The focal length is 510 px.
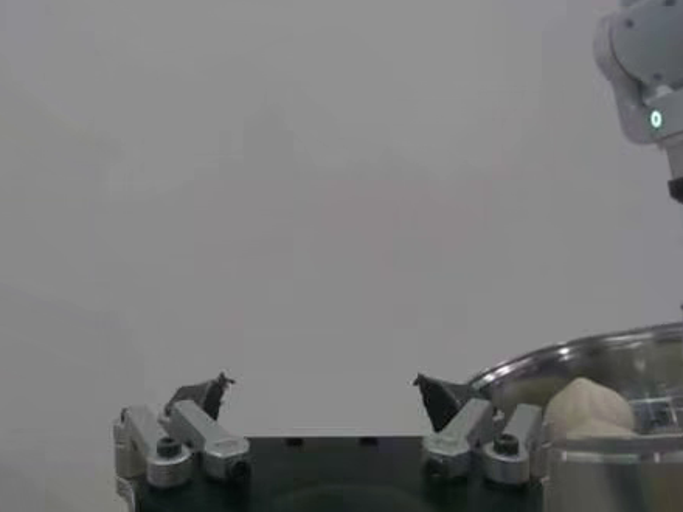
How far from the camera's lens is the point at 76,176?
26.66 inches

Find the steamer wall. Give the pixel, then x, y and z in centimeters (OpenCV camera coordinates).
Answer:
(635, 480), at (16.9, 13.0, 30.6)

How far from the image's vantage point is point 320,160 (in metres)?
0.69

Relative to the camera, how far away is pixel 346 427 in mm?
702

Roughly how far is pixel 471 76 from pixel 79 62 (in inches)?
20.83

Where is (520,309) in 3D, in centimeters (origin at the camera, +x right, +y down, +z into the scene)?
(24.5, 7.4, 72.6)

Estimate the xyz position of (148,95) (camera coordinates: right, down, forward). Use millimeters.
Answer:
(-263, -218, 677)

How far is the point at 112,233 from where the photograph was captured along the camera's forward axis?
0.68 metres

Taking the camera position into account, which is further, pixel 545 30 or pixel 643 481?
pixel 545 30

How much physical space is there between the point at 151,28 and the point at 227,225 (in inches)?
11.21

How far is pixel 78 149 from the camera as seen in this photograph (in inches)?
26.62

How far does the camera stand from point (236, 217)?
2.253 ft

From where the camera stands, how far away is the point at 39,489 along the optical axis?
0.69 metres

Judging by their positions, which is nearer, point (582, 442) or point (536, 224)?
point (582, 442)

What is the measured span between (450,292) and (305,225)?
21.8cm

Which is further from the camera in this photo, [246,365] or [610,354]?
[246,365]

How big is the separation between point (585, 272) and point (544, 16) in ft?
1.13

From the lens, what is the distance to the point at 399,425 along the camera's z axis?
2.318ft
